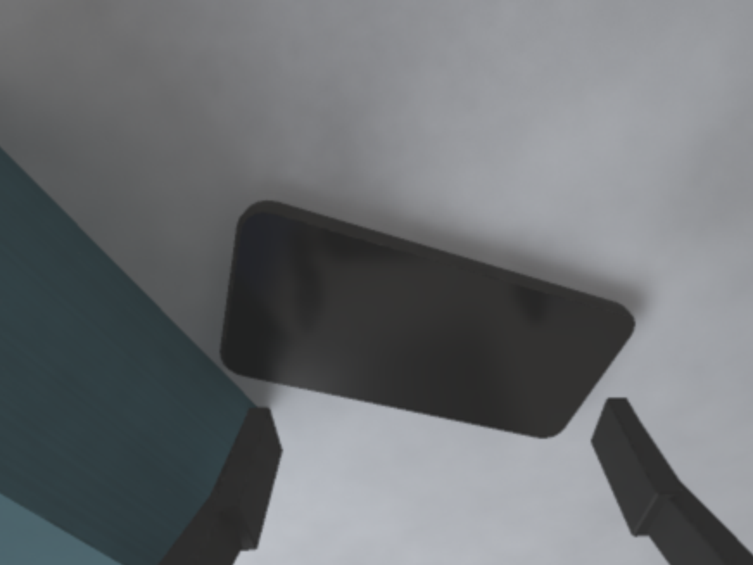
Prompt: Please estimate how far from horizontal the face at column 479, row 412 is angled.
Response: 0 deg

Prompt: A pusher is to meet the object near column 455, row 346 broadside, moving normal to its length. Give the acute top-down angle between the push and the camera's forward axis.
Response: 16 deg

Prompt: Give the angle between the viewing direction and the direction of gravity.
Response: 28 deg

